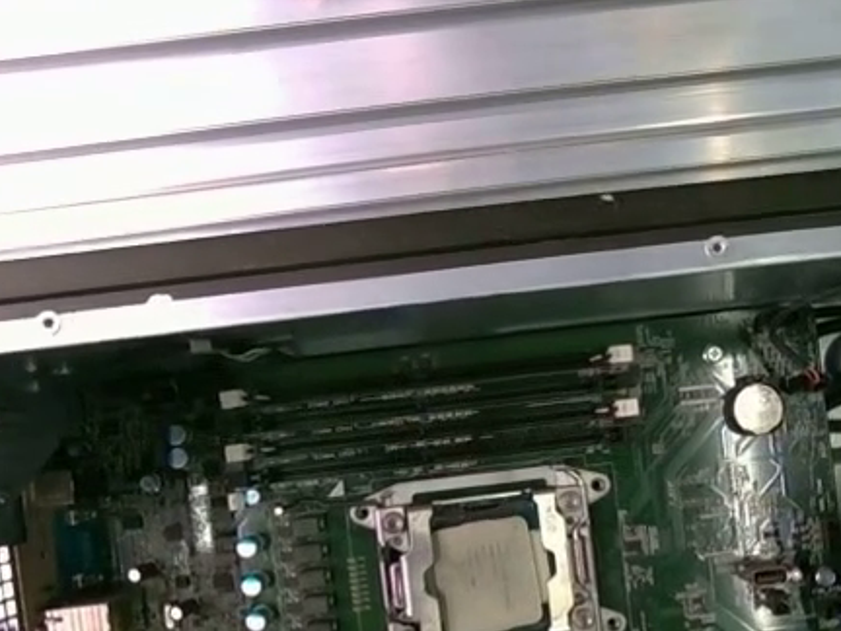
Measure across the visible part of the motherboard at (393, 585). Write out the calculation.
Actual size ≈ 30.1 cm
Edge pixels: (48, 612), (832, 551)
Apparent size = √((832 - 48)² + (612 - 551)²) = 786 px
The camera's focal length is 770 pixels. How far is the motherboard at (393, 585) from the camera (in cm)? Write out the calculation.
Depth = focal length × actual size / apparent size = 770 × 30.1 / 786 = 29.5 cm
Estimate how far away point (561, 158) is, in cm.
32.8
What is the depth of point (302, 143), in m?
0.327
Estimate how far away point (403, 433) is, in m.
0.308
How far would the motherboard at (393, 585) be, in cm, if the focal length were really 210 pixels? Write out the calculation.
Depth = focal length × actual size / apparent size = 210 × 30.1 / 786 = 8.0 cm
